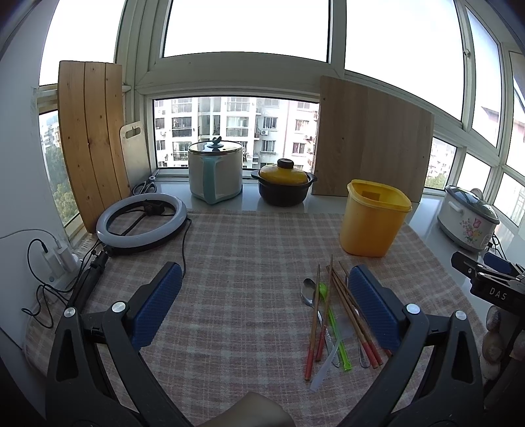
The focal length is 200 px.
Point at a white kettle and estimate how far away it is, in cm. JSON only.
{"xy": [214, 162], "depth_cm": 50.2}
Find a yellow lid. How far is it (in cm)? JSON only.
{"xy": [281, 172], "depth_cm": 57.0}
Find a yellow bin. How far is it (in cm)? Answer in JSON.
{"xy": [376, 211], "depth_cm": 34.6}
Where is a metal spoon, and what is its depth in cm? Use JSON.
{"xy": [305, 289], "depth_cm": 33.3}
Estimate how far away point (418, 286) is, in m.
0.32
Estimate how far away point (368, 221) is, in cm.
36.4
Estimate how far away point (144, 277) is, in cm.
31.3
